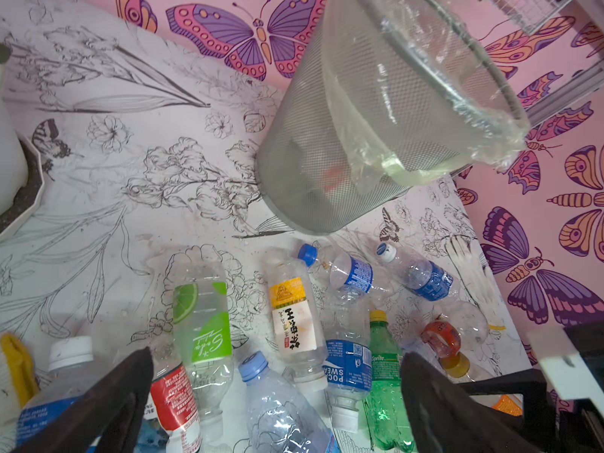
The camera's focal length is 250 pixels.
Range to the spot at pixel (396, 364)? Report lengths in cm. It's roughly 36.0 centimetres from the lens.
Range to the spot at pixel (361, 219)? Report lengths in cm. It's roughly 55.0 centimetres from the lens.
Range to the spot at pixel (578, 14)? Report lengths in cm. It's roughly 56.2 centimetres from the lens.
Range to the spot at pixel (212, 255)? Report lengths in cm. It's roughly 34.6 centimetres from the lens.
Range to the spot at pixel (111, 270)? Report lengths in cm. It's roughly 27.6 centimetres from the lens.
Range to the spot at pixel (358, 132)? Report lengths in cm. It's roughly 25.7 centimetres from the lens.
